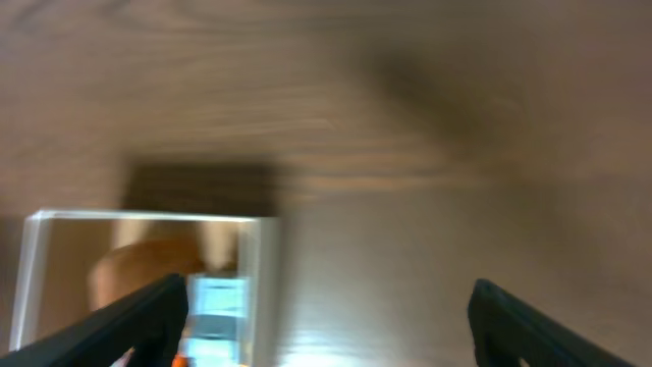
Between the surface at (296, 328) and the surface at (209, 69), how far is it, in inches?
Straight line: 12.0 inches.
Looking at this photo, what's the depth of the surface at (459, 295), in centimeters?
It's roughly 33.8 centimeters from the lens.
